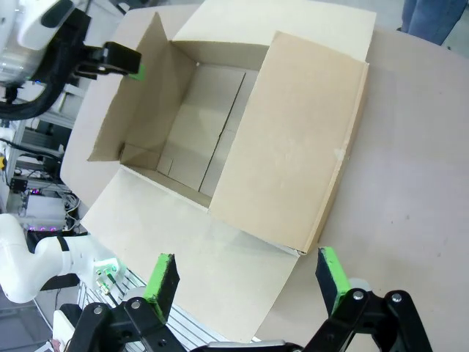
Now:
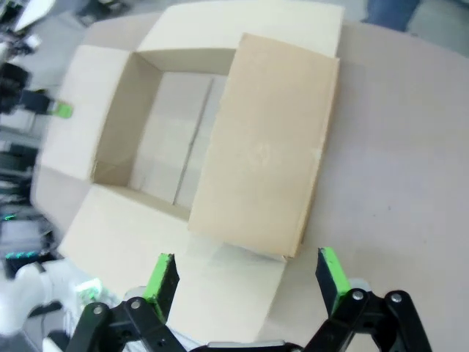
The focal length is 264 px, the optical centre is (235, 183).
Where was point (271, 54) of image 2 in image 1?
[301, 54]
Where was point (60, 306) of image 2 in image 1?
[76, 281]
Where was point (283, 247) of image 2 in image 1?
[297, 243]
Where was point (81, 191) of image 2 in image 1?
[110, 171]
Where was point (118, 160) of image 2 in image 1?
[147, 144]
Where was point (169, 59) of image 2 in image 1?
[204, 51]
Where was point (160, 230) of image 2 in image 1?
[181, 215]
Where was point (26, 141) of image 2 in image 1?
[58, 120]
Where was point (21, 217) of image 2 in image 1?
[49, 193]
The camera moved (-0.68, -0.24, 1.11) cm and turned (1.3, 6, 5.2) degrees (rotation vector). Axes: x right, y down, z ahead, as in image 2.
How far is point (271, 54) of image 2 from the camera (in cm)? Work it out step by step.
In image 1: (301, 54)
Lens distortion: too large to triangulate
Depth ≈ 28.3 cm
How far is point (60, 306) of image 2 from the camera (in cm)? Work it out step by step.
In image 1: (76, 281)
Lens distortion: too large to triangulate
Depth ≈ 172.0 cm
